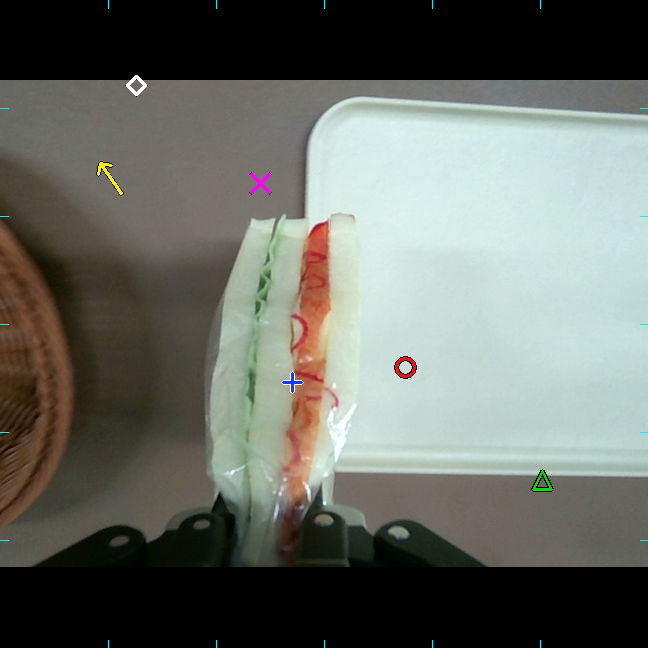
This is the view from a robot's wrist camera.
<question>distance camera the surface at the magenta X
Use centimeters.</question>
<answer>31.4</answer>
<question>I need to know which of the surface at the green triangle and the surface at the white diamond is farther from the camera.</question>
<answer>surface at the green triangle</answer>
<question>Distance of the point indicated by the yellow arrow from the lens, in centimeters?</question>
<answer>30.9</answer>
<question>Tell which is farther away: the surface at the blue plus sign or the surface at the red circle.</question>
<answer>surface at the red circle</answer>
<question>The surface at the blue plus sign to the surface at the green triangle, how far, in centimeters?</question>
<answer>31.9</answer>
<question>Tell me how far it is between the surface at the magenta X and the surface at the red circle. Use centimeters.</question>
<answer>16.9</answer>
